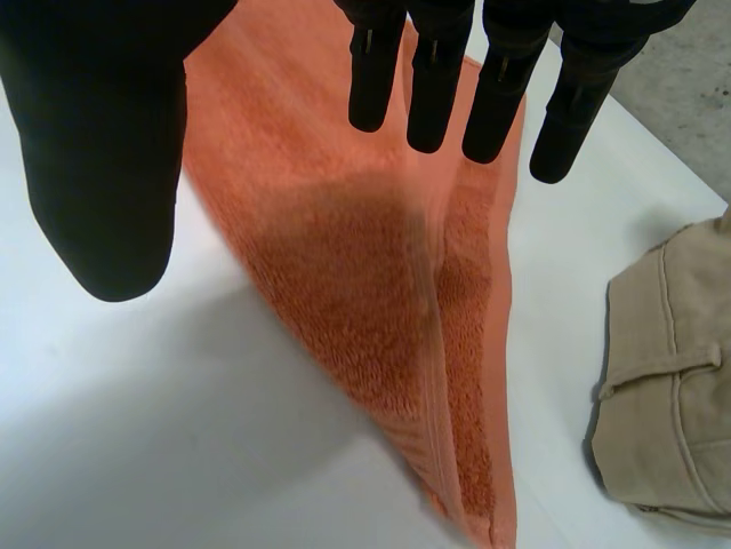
Please tell me the depth of the spot at [191, 517] as seen from the camera. Answer in cm. A rough figure will do. Tell me briefly. About 14 cm.
Please tell me the depth of the spot at [644, 165] as seen from the camera. Answer in cm. A rough figure will do. Tell me briefly. About 48 cm.
Please tell me the depth of the spot at [427, 491] as seen from the camera. Answer in cm. A rough figure will do. Tell me briefly. About 16 cm.
Please tell me the depth of the spot at [711, 77] as seen from the camera. Answer in cm. A rough figure will do. Tell me briefly. About 51 cm.
Please tell me the depth of the spot at [226, 268] as seen from the camera. Answer in cm. A rough figure will do. Tell me briefly. About 17 cm.
Please tell me the depth of the spot at [611, 483] as seen from the camera. Answer in cm. A rough figure will do. Tell me briefly. About 19 cm.
Using depth, how far is the spot at [711, 77] from the spot at [611, 483] in cm? A rough figure will do. Tell me briefly. That's roughly 54 cm.
